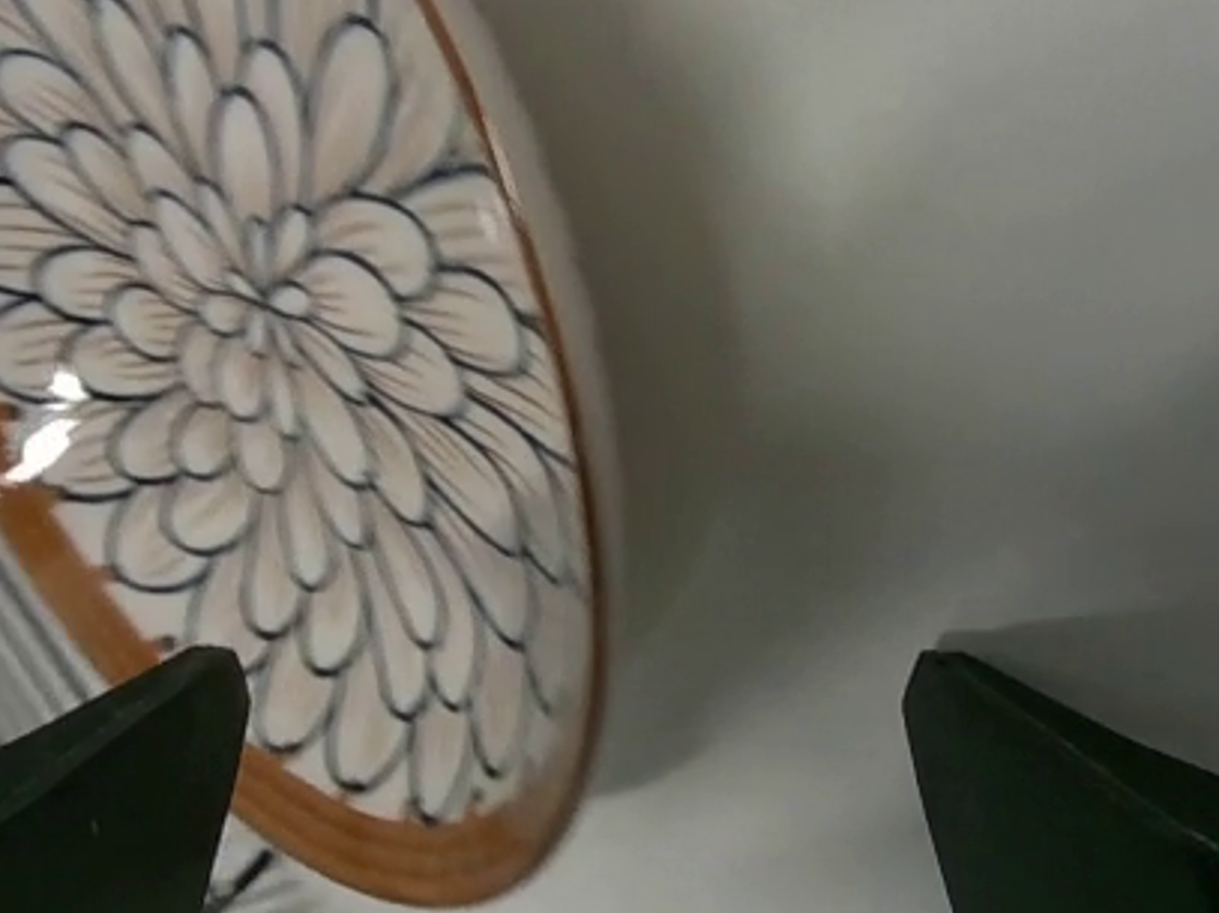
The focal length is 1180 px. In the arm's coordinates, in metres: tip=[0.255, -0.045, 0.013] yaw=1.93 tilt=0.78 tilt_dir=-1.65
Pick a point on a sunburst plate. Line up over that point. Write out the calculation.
Sunburst plate: at (256, 333)
Spot straight below the gripper: (700, 586)
Offset right in the picture ≈ -0.099 m
Offset up in the picture ≈ 0.012 m
Picture right, in the arm's axes = (cos(yaw), sin(yaw)) = (cos(1.93), sin(1.93)) = (-0.352, 0.936)
Picture up, in the arm's axes = (-sin(yaw), cos(yaw)) = (-0.936, -0.352)
Move = offset right × picture right + offset up × picture up = -0.099 × (-0.352, 0.936) + 0.012 × (-0.936, -0.352) = (0.024, -0.097) m
New position = tip + move = (0.255, -0.045) + (0.024, -0.097) = (0.279, -0.142) m
Length of the move = √(0.024² + (-0.097)²) = 0.100 m
Lined up already (within 0.02 m)? 0.100 ≥ 0.02, so no
